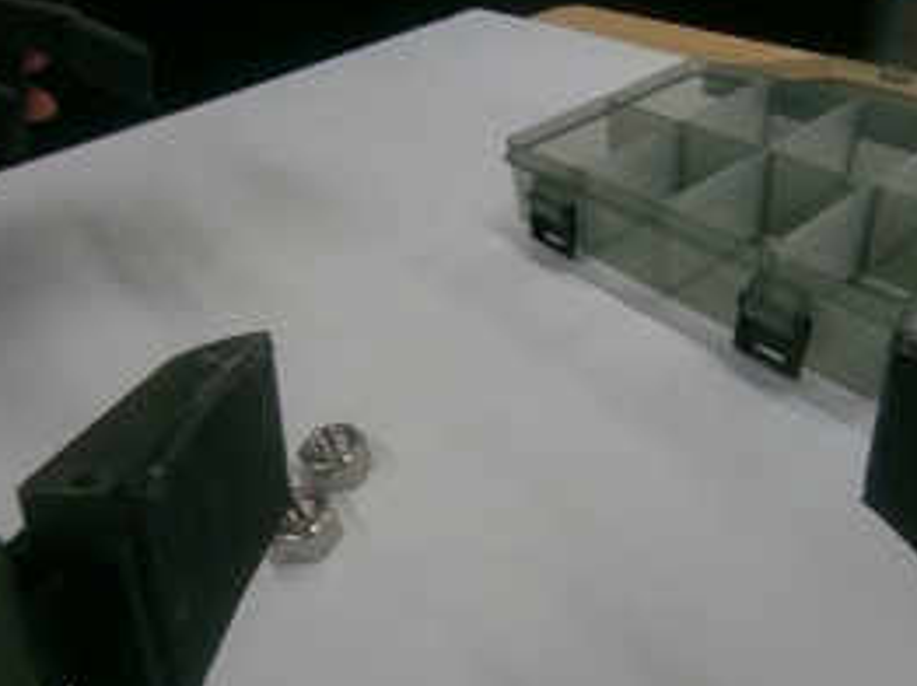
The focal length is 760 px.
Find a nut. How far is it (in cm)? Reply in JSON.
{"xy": [337, 456], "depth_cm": 24.9}
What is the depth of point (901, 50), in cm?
152.9
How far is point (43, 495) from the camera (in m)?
0.065
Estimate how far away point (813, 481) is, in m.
0.228
